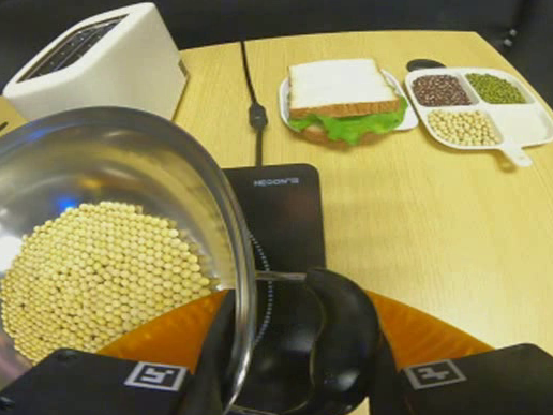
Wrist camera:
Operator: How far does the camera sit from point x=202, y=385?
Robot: about 7.4 centimetres
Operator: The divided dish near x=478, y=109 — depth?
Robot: about 28.1 centimetres
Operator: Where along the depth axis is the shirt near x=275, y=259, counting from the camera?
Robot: no shirt in view
